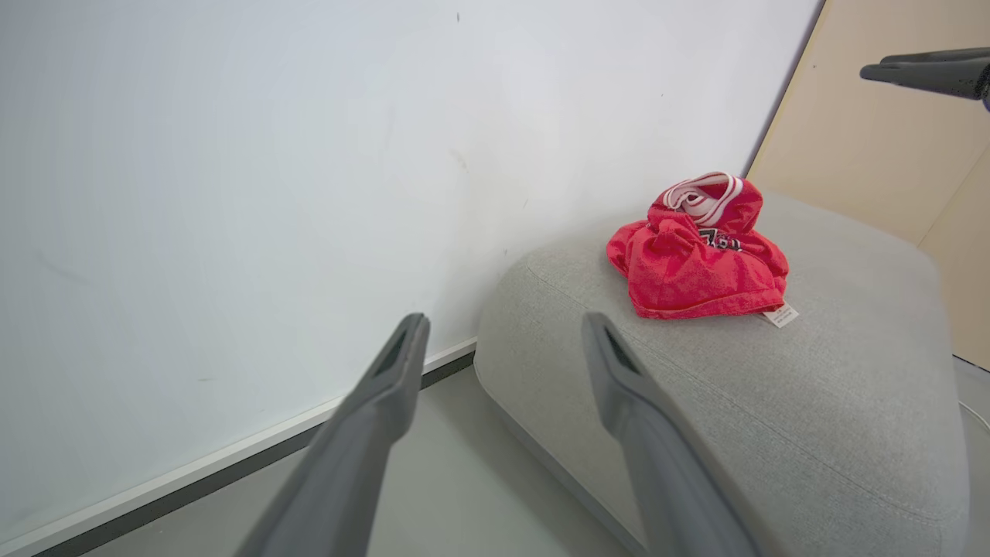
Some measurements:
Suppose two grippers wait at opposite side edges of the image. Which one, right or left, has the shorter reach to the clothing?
Right.

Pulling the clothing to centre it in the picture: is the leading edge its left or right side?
Left.

